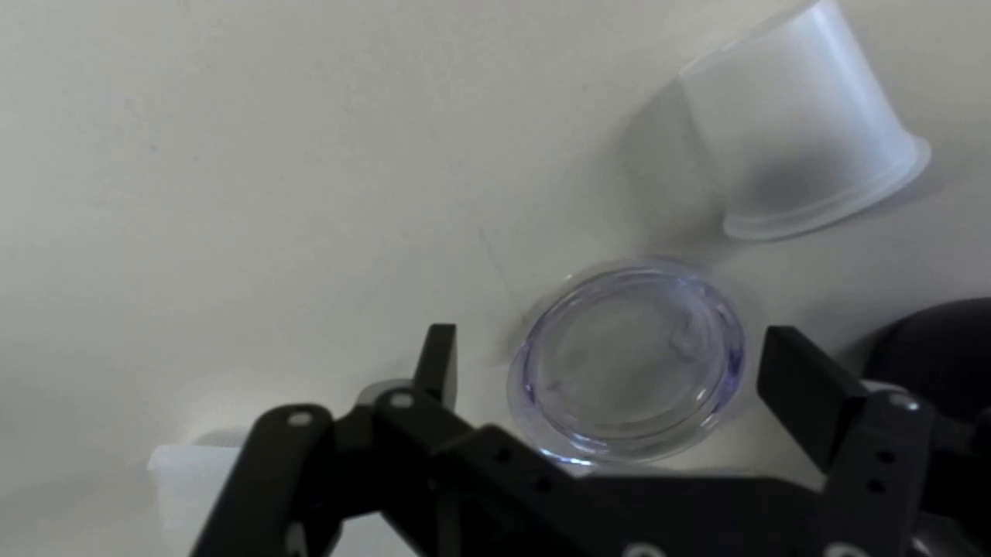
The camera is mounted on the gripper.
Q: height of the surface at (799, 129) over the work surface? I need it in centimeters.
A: 3.9 cm.
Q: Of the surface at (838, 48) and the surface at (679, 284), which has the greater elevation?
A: The surface at (838, 48).
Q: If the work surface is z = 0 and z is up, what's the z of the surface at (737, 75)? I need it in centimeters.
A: 3.1 cm.
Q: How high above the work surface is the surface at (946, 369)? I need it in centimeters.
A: 1.8 cm.
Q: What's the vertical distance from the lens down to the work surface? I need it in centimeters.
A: 16.8 cm.
